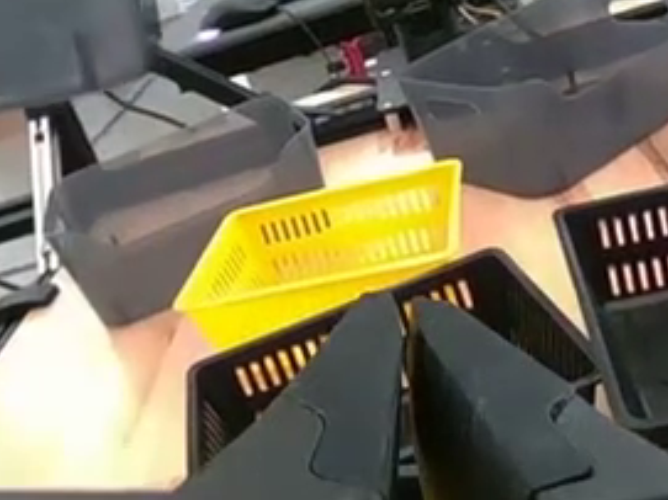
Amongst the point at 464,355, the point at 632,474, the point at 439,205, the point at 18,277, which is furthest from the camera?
the point at 18,277

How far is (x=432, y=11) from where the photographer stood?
698 mm

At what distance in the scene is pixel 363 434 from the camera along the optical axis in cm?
6.9

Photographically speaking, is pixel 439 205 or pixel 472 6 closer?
pixel 439 205

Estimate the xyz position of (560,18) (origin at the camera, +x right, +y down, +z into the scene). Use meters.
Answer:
(0.193, -0.198, 0.666)

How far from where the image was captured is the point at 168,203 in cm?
63.9

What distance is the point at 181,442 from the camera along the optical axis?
1.444 feet

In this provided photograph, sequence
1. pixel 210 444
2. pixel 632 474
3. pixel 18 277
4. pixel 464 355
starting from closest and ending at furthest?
pixel 632 474, pixel 464 355, pixel 210 444, pixel 18 277

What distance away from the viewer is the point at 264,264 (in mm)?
509

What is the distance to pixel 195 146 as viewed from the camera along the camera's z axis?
62.4 centimetres

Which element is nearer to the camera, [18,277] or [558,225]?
[558,225]

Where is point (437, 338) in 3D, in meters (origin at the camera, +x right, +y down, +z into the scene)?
(0.012, 0.010, 0.091)

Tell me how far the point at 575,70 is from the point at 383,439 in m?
0.649

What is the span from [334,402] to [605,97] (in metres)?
0.495

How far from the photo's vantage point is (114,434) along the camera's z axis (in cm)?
47.0

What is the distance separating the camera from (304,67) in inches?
40.12

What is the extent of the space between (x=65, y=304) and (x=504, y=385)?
2.016 ft

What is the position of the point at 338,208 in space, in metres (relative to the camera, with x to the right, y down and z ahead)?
(0.003, -0.026, 0.494)

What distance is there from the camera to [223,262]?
48.4 centimetres

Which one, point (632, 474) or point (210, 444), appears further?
point (210, 444)

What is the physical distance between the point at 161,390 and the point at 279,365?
0.136 m

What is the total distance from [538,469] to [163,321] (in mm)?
524

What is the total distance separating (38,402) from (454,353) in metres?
0.494
